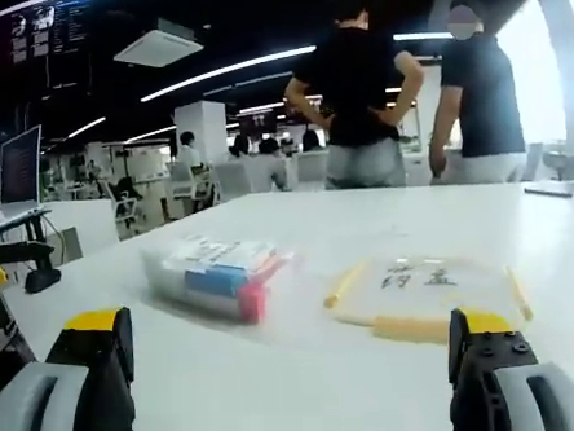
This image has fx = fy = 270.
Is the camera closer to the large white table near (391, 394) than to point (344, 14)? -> yes
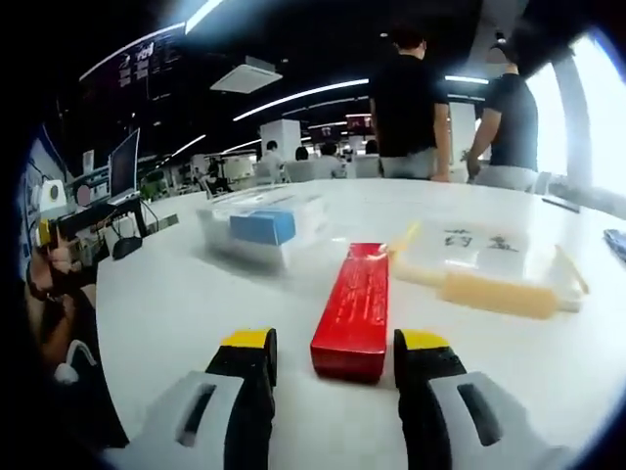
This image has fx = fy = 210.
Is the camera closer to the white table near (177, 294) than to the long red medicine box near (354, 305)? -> no
